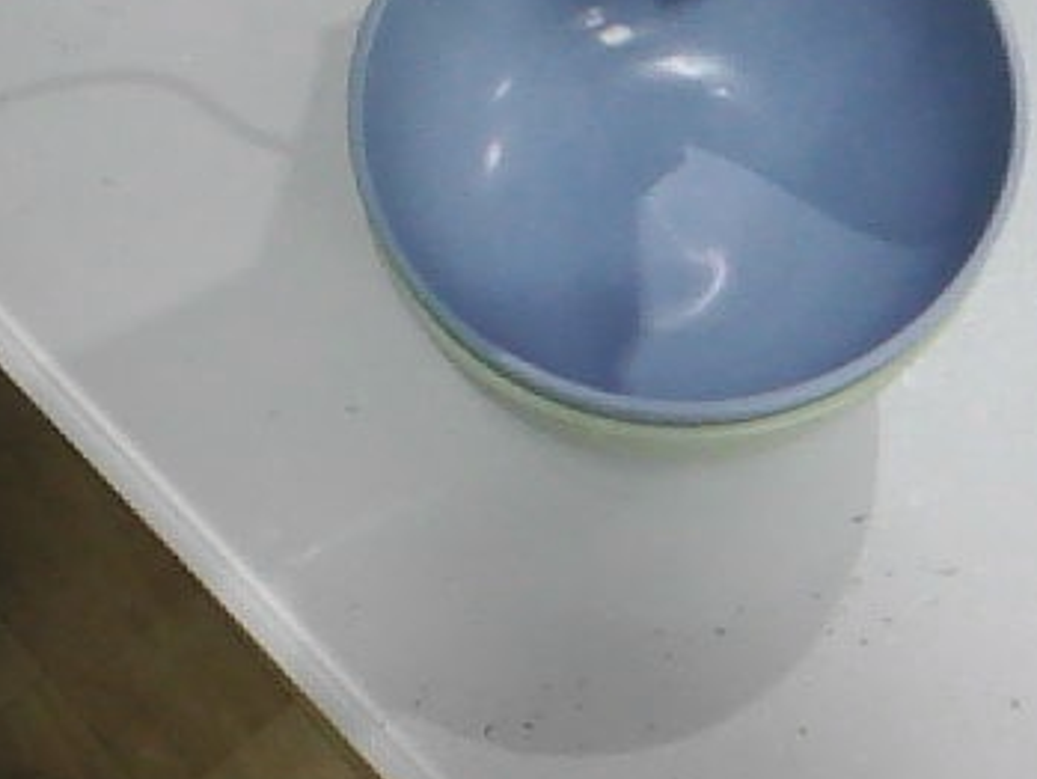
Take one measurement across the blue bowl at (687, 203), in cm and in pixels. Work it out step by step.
Real span ≈ 13.1 cm
Edges: (352, 144), (1014, 144)
Span in pixels = 1014 - 352 = 662 px
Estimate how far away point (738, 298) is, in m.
0.345
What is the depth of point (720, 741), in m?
0.318
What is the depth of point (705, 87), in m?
0.359
